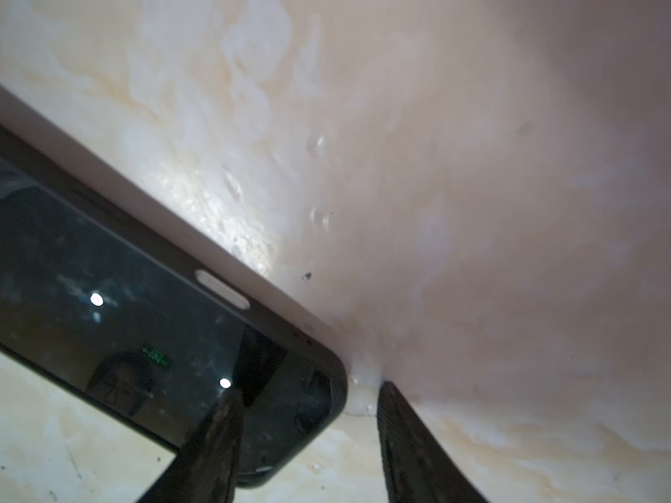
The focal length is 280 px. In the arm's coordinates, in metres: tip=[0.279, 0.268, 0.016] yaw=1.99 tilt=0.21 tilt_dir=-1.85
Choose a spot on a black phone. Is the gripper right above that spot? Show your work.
Black phone: at (41, 268)
Spot straight below the gripper: (304, 399)
Offset right in the image: about -0.085 m
Offset up in the image: about 0.040 m
Image right, in the arm's axes = (cos(yaw), sin(yaw)) = (cos(1.99), sin(1.99)) = (-0.407, 0.913)
Image up, in the arm's axes = (-sin(yaw), cos(yaw)) = (-0.913, -0.407)
Move = offset right * image right + offset up * image up = -0.085 * (-0.407, 0.913) + 0.040 * (-0.913, -0.407) = (-0.002, -0.094) m
New position = tip + move = (0.279, 0.268) + (-0.002, -0.094) = (0.277, 0.174) m
Distance to move = sqrt((-0.002)^2 + (-0.094)^2) = 0.094 m
Lined up (within 0.02 m)? 0.094 >= 0.02, so no
